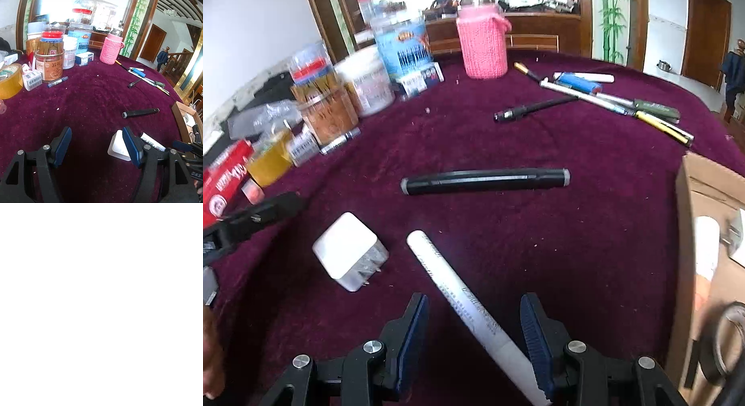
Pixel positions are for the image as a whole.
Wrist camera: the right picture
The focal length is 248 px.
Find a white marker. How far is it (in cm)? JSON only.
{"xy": [469, 307], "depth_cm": 13.7}
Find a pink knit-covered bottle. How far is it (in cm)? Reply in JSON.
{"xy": [484, 44], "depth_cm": 31.0}
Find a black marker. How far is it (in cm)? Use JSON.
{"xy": [486, 181], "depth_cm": 19.9}
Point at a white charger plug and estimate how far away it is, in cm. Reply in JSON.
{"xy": [348, 254], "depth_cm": 15.9}
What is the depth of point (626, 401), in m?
0.056
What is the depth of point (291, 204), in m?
0.139
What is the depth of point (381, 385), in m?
0.062
